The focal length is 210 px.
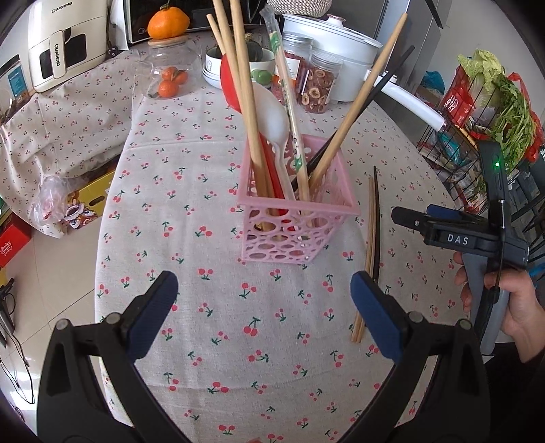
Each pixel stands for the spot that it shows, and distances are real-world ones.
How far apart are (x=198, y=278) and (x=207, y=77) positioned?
376 mm

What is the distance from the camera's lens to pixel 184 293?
173 mm

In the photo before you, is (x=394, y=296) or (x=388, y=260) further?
(x=388, y=260)

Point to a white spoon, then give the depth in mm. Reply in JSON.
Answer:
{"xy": [271, 112], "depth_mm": 131}

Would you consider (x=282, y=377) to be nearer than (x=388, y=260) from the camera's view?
Yes

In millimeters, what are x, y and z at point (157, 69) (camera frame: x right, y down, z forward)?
(-200, -273, 288)

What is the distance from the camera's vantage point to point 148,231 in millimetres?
200

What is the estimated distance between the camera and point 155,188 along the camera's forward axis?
0.752 ft

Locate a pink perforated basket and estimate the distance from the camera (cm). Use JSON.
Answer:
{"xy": [290, 235], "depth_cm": 15.5}

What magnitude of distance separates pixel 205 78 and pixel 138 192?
289mm

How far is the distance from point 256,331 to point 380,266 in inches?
6.11

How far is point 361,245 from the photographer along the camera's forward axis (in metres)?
0.223

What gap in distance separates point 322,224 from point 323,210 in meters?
0.024

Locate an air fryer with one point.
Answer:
(68, 44)

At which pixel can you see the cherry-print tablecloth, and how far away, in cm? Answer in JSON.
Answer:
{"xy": [218, 300], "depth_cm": 17.4}

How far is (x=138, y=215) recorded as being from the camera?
20.8 centimetres

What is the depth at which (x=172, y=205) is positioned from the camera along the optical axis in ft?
0.727

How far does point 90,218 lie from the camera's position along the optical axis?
0.486 metres

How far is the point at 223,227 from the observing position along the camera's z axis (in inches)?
8.52

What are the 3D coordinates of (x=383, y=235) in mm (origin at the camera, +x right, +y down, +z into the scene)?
(153, 26, 235)
